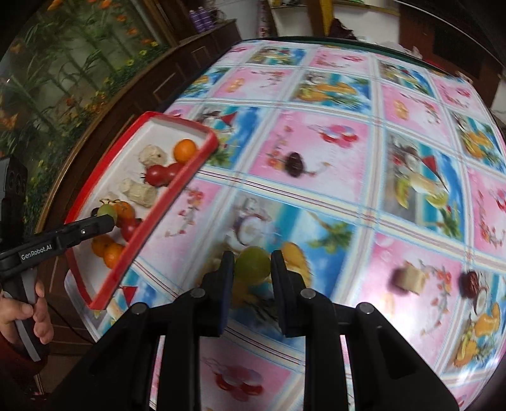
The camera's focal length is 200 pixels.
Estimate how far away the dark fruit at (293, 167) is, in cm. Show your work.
True span ≈ 2.7 cm
Edges: (290, 152), (296, 177)
Span in the image = √((296 − 290)² + (177 − 152)²) = 26 px
Depth = focal length × true span / span in the image = 200 × 2.7 / 26 = 20.8 cm
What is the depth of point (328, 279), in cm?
14.9
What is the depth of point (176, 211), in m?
0.225
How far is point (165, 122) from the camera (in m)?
0.293
